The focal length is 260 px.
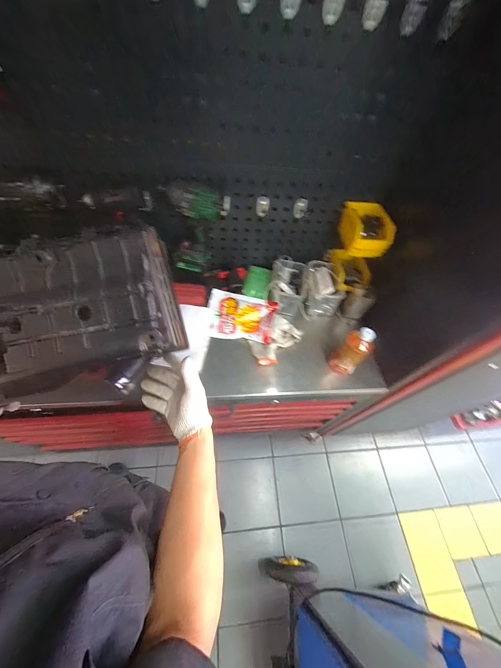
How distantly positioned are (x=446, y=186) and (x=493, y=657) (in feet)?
3.830

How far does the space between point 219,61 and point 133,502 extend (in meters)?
0.763

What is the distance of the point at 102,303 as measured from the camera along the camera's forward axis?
1.212ft

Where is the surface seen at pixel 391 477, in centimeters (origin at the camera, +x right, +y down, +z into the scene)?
(77.1, 78.6, 139.9)

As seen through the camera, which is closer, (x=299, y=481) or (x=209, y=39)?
(x=209, y=39)

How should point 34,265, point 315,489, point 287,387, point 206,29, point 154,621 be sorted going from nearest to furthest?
point 154,621 < point 34,265 < point 206,29 < point 287,387 < point 315,489

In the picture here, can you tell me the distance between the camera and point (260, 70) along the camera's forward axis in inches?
19.68

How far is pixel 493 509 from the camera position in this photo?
4.382 feet

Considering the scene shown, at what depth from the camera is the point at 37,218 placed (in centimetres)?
66.0

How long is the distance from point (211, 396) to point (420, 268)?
2.506 feet

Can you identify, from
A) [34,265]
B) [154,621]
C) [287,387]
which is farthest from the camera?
[287,387]

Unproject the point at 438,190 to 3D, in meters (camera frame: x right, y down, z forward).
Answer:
(0.507, -0.387, 0.689)

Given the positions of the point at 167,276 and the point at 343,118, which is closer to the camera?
the point at 167,276

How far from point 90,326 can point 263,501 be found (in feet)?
4.200

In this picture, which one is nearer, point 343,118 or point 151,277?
point 151,277

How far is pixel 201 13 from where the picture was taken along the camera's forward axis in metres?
0.390

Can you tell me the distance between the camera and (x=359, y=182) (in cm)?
70.0

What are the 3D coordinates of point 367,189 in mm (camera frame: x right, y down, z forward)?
(330, -405, 718)

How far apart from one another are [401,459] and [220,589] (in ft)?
4.894

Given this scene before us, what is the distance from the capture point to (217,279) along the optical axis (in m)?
0.895

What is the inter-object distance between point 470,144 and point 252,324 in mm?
692

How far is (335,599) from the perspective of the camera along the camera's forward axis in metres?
0.885

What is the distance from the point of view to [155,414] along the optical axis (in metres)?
0.792
